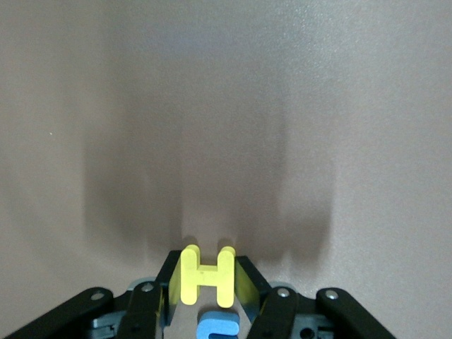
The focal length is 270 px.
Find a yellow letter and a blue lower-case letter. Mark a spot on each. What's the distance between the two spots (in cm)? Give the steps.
Yellow letter: at (196, 275), depth ~ 14.7 cm
Blue lower-case letter: at (217, 324), depth ~ 14.9 cm
Difference in the image plane ~ 3.0 cm
Depth difference = 14.9 - 14.7 = 0.2 cm
Distance = sqrt(difference in the image plane**2 + depth difference**2) = sqrt(3.0**2 + 0.2**2) = 3.0 cm
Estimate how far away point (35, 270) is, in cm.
17.0
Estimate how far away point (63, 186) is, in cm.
16.4
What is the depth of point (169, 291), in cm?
12.5
